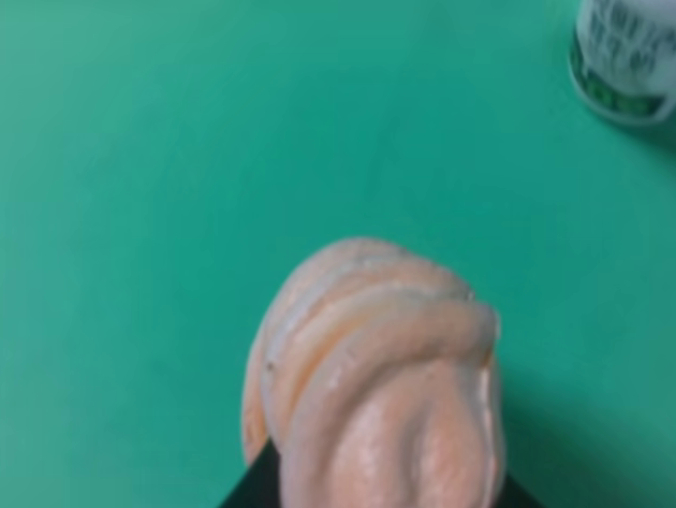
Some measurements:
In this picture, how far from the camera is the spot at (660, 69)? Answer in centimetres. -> 22.0 centimetres
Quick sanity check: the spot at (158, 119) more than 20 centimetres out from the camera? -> yes
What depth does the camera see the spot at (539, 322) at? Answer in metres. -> 0.279 metres
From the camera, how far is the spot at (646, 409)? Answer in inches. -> 10.4 inches
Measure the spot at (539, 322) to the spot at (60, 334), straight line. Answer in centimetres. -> 22.8 centimetres
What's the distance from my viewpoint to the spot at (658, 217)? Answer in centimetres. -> 27.5 centimetres
